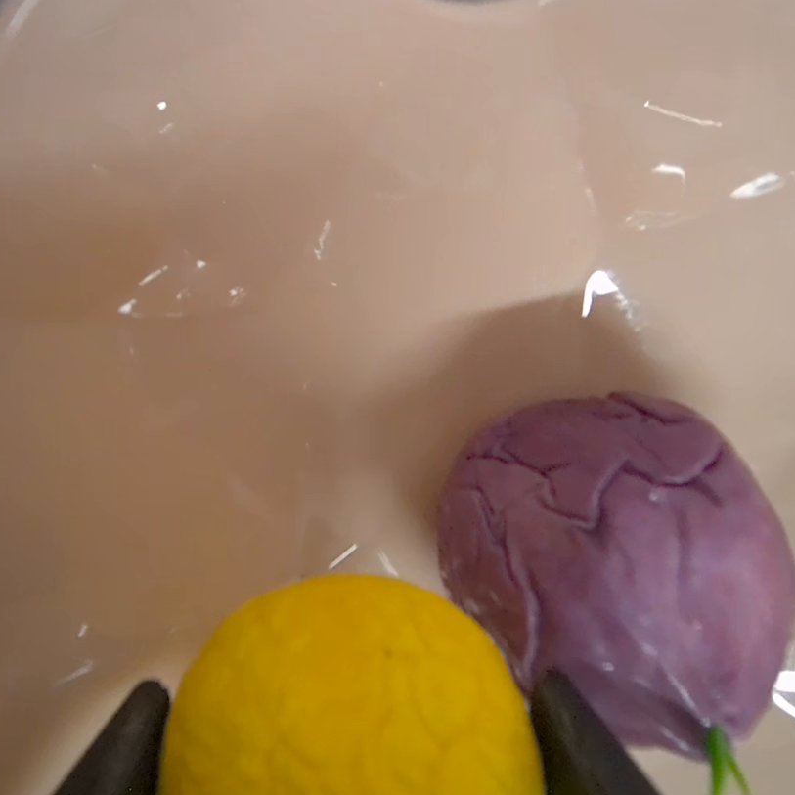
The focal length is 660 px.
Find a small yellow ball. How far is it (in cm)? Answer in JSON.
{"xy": [344, 771], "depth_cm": 7.3}
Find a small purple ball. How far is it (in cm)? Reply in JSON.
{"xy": [618, 565], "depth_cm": 9.5}
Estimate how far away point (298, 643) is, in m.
0.084
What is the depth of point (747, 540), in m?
0.096
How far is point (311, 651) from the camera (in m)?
0.083
